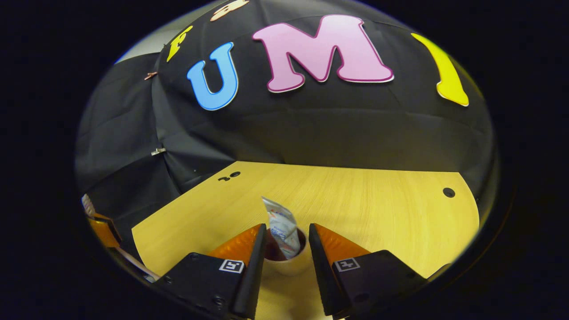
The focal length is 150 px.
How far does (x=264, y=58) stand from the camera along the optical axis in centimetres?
31.6

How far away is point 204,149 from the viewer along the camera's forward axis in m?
0.757

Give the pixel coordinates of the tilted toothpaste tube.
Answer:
(281, 226)

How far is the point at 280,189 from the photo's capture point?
45.2 centimetres

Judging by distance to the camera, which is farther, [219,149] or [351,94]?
[219,149]

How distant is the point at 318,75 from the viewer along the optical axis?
12.14 inches

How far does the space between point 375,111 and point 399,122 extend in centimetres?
8.4

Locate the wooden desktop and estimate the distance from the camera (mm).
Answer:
(378, 209), 270 mm

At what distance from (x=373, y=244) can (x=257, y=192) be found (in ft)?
1.257

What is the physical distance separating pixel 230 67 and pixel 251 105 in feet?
0.629

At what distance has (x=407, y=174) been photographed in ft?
1.113

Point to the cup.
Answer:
(284, 262)

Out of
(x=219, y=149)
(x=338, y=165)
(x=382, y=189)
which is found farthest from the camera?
(x=219, y=149)

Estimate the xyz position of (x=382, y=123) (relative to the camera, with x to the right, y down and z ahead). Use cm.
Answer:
(27.7, -13.1, 32.3)

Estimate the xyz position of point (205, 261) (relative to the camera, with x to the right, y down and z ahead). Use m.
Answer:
(-0.054, 0.074, 0.063)

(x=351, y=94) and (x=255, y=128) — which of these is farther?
(x=255, y=128)

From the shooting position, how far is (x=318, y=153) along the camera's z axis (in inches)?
19.58

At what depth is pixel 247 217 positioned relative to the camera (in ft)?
1.140

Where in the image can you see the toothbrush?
(88, 205)

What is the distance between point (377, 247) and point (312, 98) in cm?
44.0

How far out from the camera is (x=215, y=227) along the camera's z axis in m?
0.319
